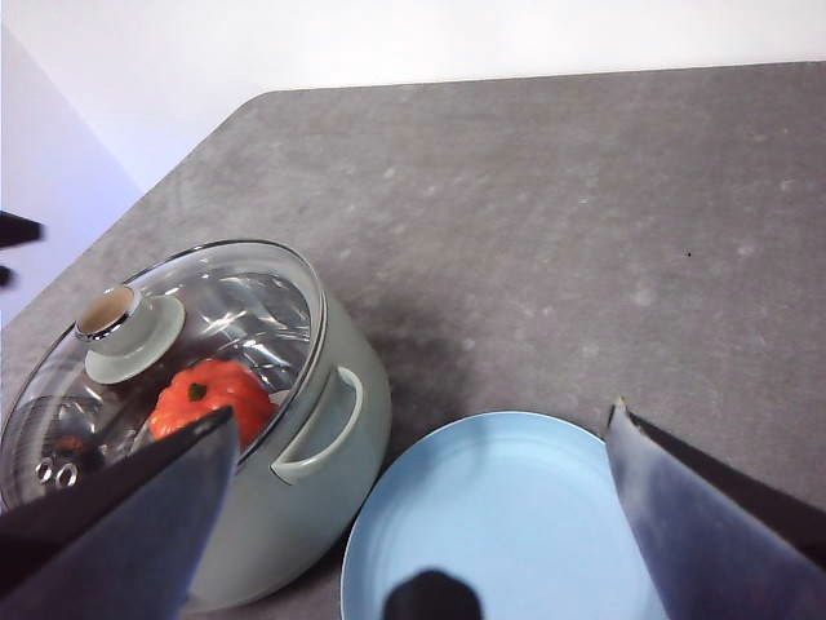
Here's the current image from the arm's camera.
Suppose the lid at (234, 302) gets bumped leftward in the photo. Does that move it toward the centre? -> no
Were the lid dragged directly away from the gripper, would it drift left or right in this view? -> left
